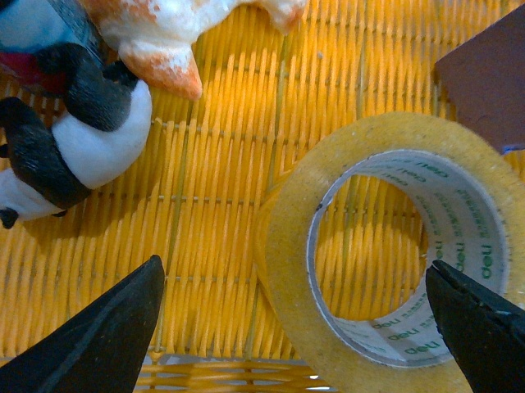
Query: Whether the small panda toy at (87, 143) is to the gripper's right. Yes or no?
Result: no
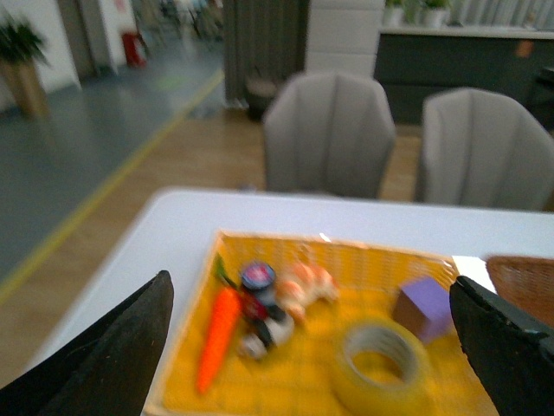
Query: Whether the tape at (381, 368) is to the gripper's right. Yes or no?
Result: yes
